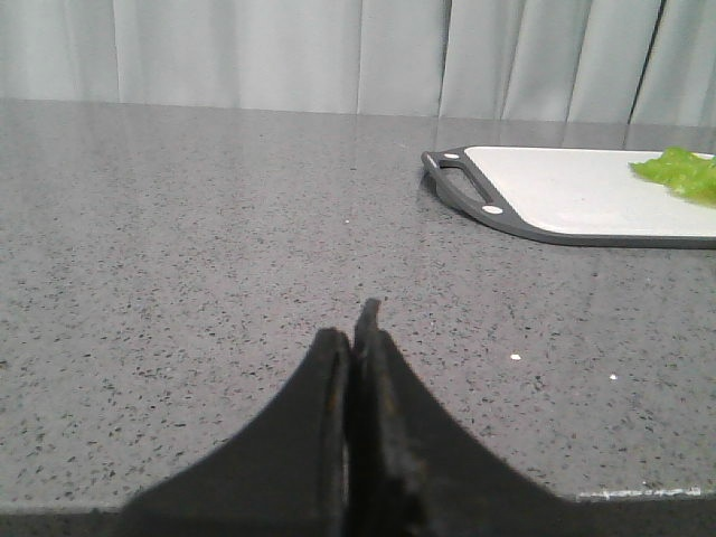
**Which of the two, the surface at (677,363) or the surface at (455,255), is further from the camera?**
surface at (455,255)

**Measure the straight-line distance from the surface at (349,305) to the surface at (677,363). Measure in cm. Just the number.**
16.1

**What's the straight distance from the surface at (474,478) over to the surface at (90,39), in cm? Just the number.**
78.0

**Measure the straight-line distance from the surface at (455,255) to the surface at (605,232). Measure in cm. Just the number.**
11.8

**In terms of depth, which comes first from the camera: the surface at (605,232) or the surface at (490,349)?**
surface at (490,349)

**distance camera the surface at (474,478)
Measure in cm. Just the number.**
6.7

**Tell me: the surface at (349,305) or the surface at (90,39), which is nearer the camera?**
surface at (349,305)

